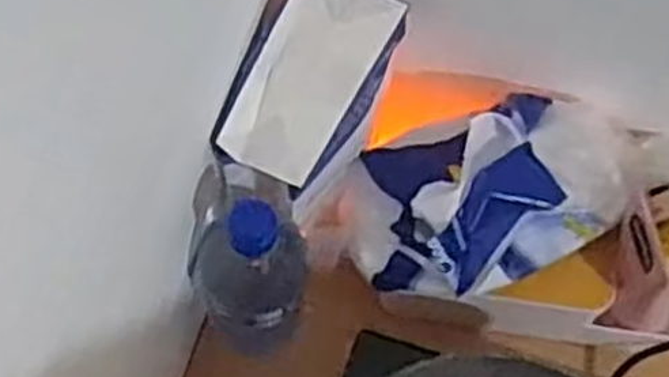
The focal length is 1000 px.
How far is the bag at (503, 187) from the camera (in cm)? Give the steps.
Endpoints: (356, 252), (634, 146)
Real size ≈ 21.0 cm
Apparent size = √((634 - 356)² + (252 - 146)²) = 298 px
Depth = focal length · real size / apparent size = 1000 · 21.0 / 298 = 70.5 cm
